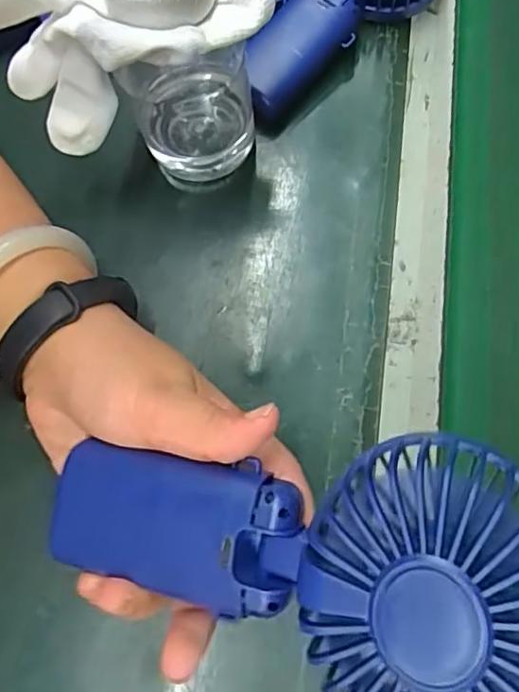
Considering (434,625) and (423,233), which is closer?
(434,625)

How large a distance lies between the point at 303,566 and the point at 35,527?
16.3 cm

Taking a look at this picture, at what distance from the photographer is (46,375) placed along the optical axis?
0.26 meters

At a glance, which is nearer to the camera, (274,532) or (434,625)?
(434,625)

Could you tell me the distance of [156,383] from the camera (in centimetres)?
24.3

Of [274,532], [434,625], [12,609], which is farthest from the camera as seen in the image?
[12,609]

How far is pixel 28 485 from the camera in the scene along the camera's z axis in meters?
0.31

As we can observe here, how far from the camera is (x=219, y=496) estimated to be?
0.23 m

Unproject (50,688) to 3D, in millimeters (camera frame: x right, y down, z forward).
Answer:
(-87, 139, 307)

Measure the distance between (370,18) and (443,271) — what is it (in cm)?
17.9

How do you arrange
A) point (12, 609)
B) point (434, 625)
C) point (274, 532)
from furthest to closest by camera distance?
point (12, 609) → point (274, 532) → point (434, 625)

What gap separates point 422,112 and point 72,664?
1.118ft

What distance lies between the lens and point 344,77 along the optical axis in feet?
1.12

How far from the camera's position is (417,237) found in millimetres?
332

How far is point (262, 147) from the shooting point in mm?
341

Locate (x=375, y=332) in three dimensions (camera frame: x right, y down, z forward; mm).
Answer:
(65, -11, 319)

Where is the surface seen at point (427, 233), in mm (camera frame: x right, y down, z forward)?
(102, -69, 332)

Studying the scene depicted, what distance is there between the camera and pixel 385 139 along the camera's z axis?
0.34 metres

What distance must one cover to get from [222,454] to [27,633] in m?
0.15

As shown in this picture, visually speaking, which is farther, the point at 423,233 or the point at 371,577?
the point at 423,233

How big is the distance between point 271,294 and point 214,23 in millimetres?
154

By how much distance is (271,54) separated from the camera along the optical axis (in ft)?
1.00

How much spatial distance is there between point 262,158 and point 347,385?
0.467 feet
